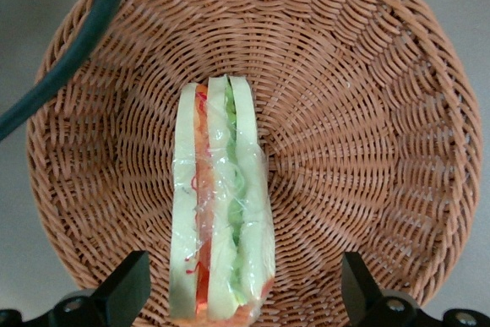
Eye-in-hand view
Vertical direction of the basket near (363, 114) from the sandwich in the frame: up
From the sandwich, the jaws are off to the right as seen in the photo.
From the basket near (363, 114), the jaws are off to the left as seen in the photo.
